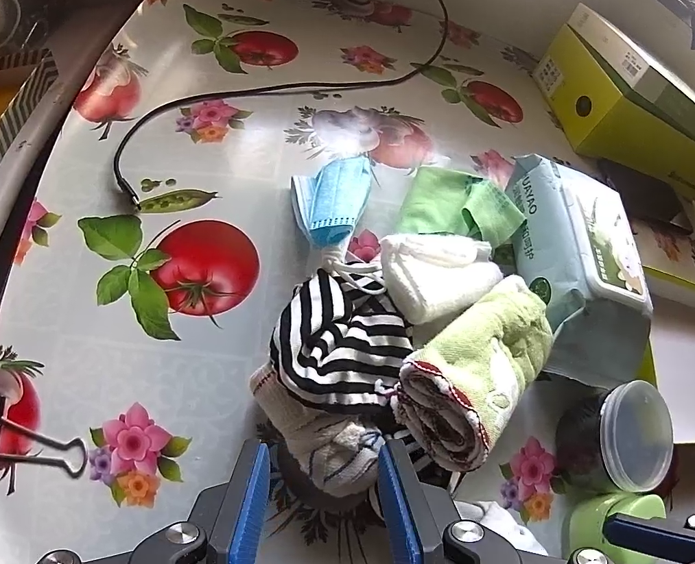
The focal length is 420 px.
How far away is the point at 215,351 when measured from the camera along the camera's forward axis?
23.0 centimetres

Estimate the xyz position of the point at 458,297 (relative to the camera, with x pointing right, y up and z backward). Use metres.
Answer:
(0.062, -0.007, -0.231)

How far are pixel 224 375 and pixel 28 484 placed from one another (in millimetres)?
139

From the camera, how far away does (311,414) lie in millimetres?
186

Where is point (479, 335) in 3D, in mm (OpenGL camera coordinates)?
(60, -23, -185)

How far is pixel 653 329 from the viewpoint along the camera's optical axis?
0.320 metres

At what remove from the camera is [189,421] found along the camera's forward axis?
209 millimetres

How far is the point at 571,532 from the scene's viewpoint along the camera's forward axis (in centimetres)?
21.1

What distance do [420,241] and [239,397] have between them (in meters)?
0.131

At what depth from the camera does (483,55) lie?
466 millimetres

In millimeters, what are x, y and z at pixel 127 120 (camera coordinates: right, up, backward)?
(-169, 134, -285)

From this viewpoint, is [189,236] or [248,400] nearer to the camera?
[248,400]

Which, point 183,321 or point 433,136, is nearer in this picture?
point 183,321

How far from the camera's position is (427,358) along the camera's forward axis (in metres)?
0.172

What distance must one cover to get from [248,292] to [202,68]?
23.2 centimetres

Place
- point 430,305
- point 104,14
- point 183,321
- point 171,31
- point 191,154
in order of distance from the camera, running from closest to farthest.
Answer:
point 430,305, point 183,321, point 191,154, point 171,31, point 104,14

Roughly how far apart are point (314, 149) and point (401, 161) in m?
0.070

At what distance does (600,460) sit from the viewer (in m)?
0.206

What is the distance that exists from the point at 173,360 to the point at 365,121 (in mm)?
246

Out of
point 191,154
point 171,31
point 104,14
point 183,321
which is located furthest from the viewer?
point 104,14

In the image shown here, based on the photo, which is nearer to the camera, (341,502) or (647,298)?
(341,502)

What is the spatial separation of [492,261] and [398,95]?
0.185m

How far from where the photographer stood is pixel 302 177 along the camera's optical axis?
28.4cm
